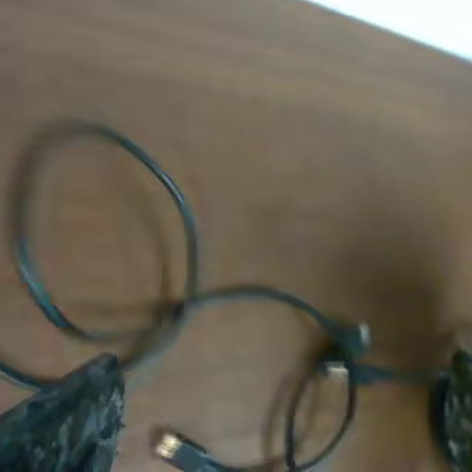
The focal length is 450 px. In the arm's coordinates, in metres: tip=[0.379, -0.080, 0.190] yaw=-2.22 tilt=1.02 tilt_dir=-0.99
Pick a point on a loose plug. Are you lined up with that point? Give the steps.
Loose plug: at (173, 449)
Going straight down, the gripper lands at: (122, 425)
Offset right in the picture ≈ 0.030 m
Offset up in the picture ≈ -0.012 m
Picture right, in the arm's axes = (cos(yaw), sin(yaw)) = (cos(-2.22), sin(-2.22)) = (-0.605, -0.797)
Picture up, in the arm's axes = (-sin(yaw), cos(yaw)) = (0.797, -0.605)
Move = offset right × picture right + offset up × picture up = 0.030 × (-0.605, -0.797) + (-0.012) × (0.797, -0.605) = (-0.028, -0.017) m
Goal = tip + move = (0.379, -0.080) + (-0.028, -0.017) = (0.351, -0.097) m
Length of the move = √((-0.028)² + (-0.017)²) = 0.033 m
Lined up (within 0.02 m)? 0.033 ≥ 0.02, so no
